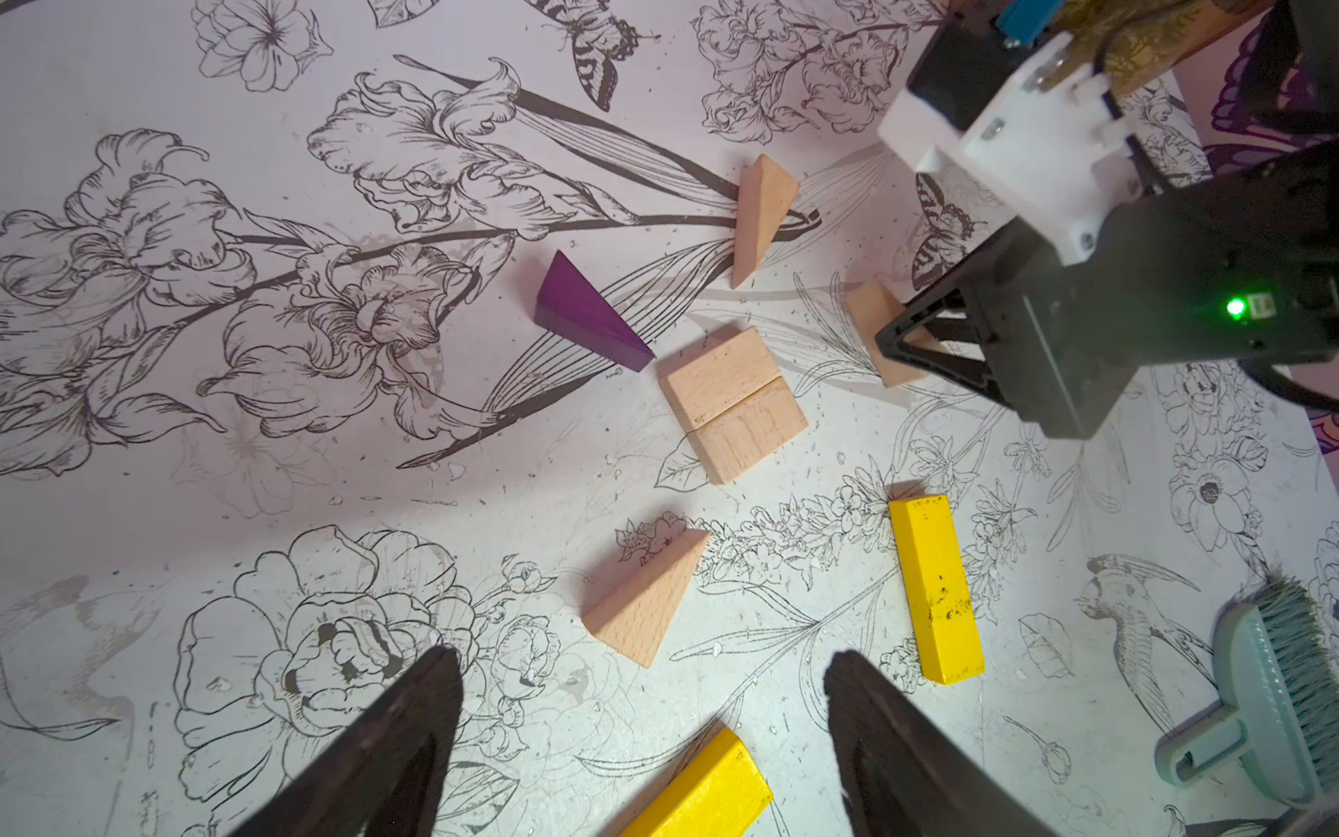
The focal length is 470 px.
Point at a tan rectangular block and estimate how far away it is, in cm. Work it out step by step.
Location: (746, 434)
Edge pixels: (733, 407), (765, 458)
Apparent size = sqrt((765 - 733)^2 + (458 - 407)^2) = 60 px
True size: about 3.0 cm
Depth = focal length * true size / apparent size = 470 * 3.0 / 60 = 23.5 cm
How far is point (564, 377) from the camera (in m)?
0.235
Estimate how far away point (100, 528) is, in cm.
17.5
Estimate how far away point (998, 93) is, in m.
0.166
